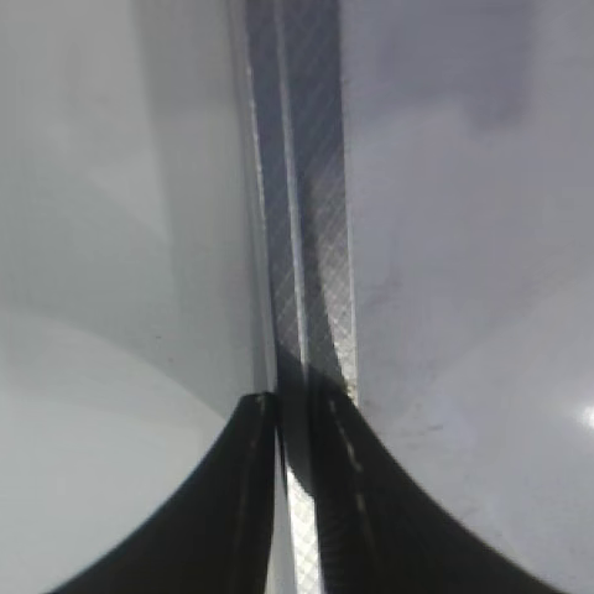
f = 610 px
**Question:** how should u move the fingers to reach the frame strip near (302, 187) (side, height, depth)
**Answer:** Right 0.0 centimetres, up 5.1 centimetres, forward 1.0 centimetres.

